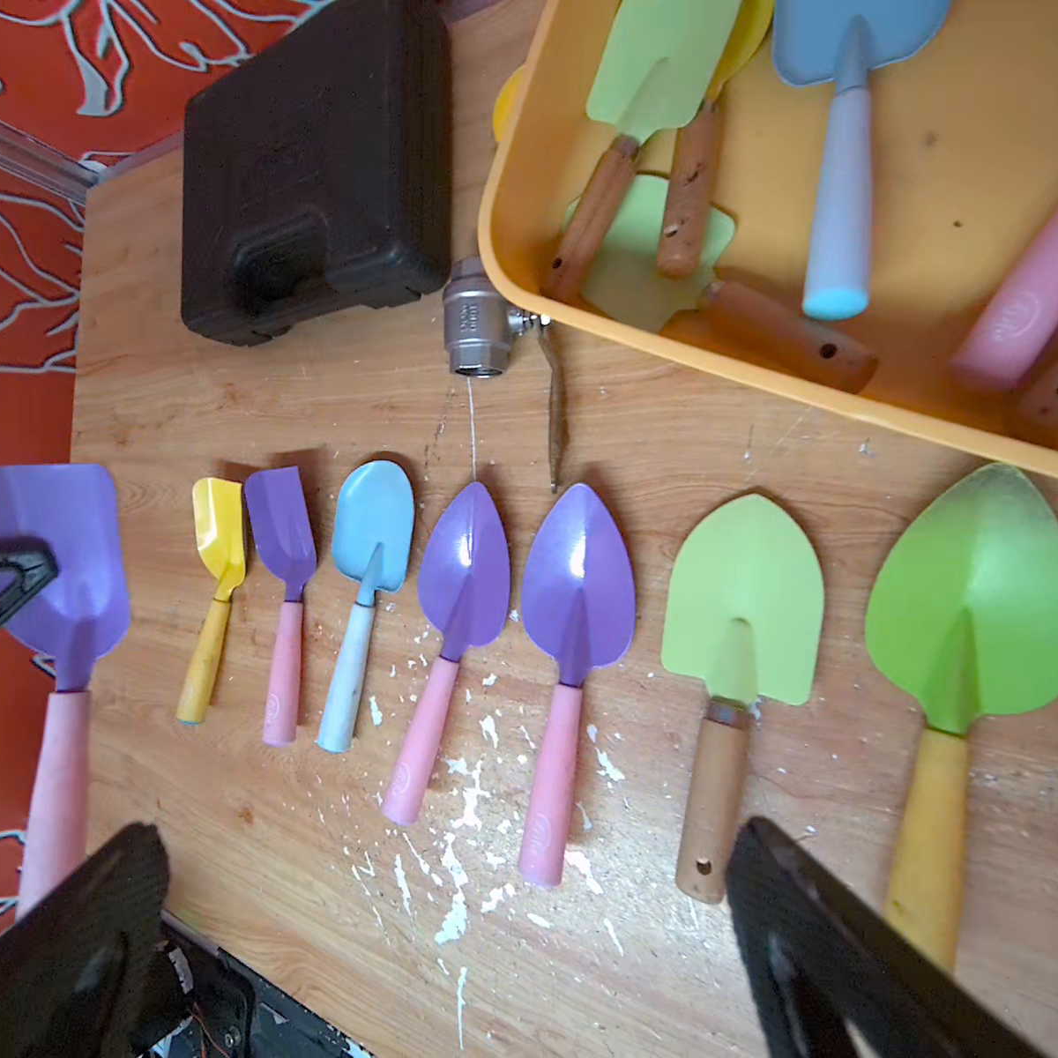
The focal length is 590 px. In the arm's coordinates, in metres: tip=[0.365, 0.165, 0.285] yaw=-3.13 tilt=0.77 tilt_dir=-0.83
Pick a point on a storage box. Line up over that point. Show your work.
Storage box: at (992, 119)
Going straight down, the gripper lands at: (721, 657)
Error right in the picture ~ 0.121 m
Error up in the picture ~ 0.232 m
Picture right, in the arm's axes = (cos(yaw), sin(yaw)) = (cos(-3.13), sin(-3.13)) = (-1.000, -0.012)
Picture up, in the arm's axes = (-sin(yaw), cos(yaw)) = (0.012, -1.000)
Move = error right * picture right + error up * picture up = 0.121 * (-1.000, -0.012) + 0.232 * (0.012, -1.000) = (-0.118, -0.233) m
Target = tip + move = (0.365, 0.165) + (-0.118, -0.233) = (0.247, -0.068) m
Length of the move = sqrt((-0.118)**2 + (-0.233)**2) = 0.261 m
Lined up to begin with (within 0.02 m)? 0.261 >= 0.02, so no
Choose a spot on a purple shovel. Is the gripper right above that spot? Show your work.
Purple shovel: at (463, 570)
Going straight down, the gripper lands at: (721, 657)
Error right in the picture ~ -0.157 m
Error up in the picture ~ 0.042 m
Picture right, in the arm's axes = (cos(yaw), sin(yaw)) = (cos(-3.13), sin(-3.13)) = (-1.000, -0.012)
Picture up, in the arm's axes = (-sin(yaw), cos(yaw)) = (0.012, -1.000)
Move = error right * picture right + error up * picture up = -0.157 * (-1.000, -0.012) + 0.042 * (0.012, -1.000) = (0.158, -0.040) m
Target = tip + move = (0.365, 0.165) + (0.158, -0.040) = (0.523, 0.125) m
Length of the move = sqrt(0.158**2 + (-0.040)**2) = 0.163 m
Lined up (within 0.02 m)? 0.163 >= 0.02, so no
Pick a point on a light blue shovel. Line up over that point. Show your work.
Light blue shovel: at (375, 501)
Going straight down, the gripper lands at: (721, 657)
Error right in the picture ~ -0.233 m
Error up in the picture ~ 0.090 m
Picture right, in the arm's axes = (cos(yaw), sin(yaw)) = (cos(-3.13), sin(-3.13)) = (-1.000, -0.012)
Picture up, in the arm's axes = (-sin(yaw), cos(yaw)) = (0.012, -1.000)
Move = error right * picture right + error up * picture up = -0.233 * (-1.000, -0.012) + 0.090 * (0.012, -1.000) = (0.234, -0.087) m
Target = tip + move = (0.365, 0.165) + (0.234, -0.087) = (0.599, 0.078) m
Length of the move = sqrt(0.234**2 + (-0.087)**2) = 0.250 m
Lined up to begin with (within 0.02 m)? 0.250 >= 0.02, so no
